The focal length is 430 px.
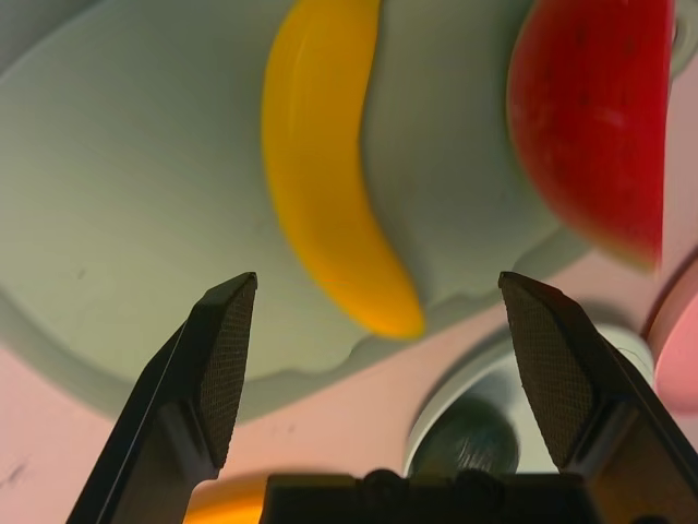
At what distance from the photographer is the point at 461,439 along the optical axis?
0.267 m

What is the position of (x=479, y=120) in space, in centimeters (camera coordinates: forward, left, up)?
(19.1, -6.1, 6.3)

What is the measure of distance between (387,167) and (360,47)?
0.168ft

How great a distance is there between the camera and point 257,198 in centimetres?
18.6

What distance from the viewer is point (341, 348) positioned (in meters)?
0.235

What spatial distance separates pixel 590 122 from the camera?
16.8cm

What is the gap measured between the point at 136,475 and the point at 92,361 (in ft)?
0.539

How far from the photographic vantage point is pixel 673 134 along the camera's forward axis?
8.50 inches

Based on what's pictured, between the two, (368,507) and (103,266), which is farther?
(103,266)

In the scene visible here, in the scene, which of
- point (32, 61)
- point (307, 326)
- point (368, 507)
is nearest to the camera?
point (368, 507)

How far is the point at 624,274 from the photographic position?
0.850 ft

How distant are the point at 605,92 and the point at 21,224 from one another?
0.772 feet

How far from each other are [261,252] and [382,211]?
0.060 metres

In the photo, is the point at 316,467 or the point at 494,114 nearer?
the point at 494,114

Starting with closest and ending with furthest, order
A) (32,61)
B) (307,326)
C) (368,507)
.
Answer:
(368,507)
(32,61)
(307,326)

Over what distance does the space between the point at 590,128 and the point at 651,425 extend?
13.4cm

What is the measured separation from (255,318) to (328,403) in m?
0.076

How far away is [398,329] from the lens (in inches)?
7.98

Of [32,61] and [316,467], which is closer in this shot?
[32,61]

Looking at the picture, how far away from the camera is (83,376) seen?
0.208m

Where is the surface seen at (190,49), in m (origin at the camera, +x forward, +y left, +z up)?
(0.155, 0.056, 0.077)

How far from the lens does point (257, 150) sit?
176 mm

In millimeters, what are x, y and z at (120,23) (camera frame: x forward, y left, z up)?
(147, 77, 82)
